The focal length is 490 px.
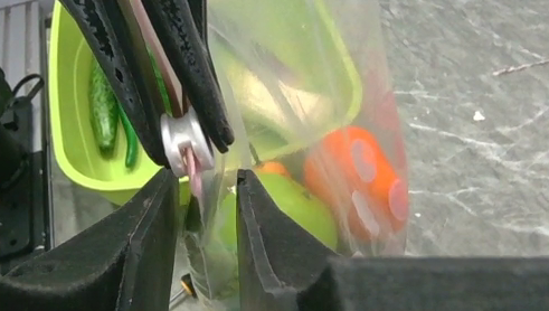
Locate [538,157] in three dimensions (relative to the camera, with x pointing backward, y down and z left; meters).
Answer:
(-0.481, 0.000, -0.245)

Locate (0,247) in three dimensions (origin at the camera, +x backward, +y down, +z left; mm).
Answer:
(-422, 84, 249)

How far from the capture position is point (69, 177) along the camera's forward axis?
0.38 m

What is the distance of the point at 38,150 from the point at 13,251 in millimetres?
115

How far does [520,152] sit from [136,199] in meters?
0.46

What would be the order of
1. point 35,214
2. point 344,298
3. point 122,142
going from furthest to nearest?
point 122,142
point 35,214
point 344,298

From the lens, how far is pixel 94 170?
45.6cm

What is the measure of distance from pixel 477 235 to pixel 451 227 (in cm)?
2.2

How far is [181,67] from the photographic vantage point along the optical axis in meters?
0.10

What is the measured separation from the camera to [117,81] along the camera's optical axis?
0.337ft

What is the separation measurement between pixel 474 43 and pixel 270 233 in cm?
54.9

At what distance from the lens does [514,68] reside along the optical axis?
54.7 cm

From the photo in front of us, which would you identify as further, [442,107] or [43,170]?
[442,107]

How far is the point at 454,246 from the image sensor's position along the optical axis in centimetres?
43.2

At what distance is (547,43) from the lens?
0.57 m

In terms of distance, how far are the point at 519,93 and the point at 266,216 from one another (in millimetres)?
500

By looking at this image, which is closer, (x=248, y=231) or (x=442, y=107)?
(x=248, y=231)

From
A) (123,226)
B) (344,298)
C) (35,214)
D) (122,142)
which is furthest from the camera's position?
(122,142)

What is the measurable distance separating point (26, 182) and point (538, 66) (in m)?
0.55

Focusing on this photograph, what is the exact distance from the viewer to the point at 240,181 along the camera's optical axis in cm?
13.1

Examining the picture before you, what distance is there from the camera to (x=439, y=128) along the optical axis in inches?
19.83

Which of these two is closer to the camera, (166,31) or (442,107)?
(166,31)

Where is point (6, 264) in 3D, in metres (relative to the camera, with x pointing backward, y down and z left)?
(-0.420, 0.099, 0.242)
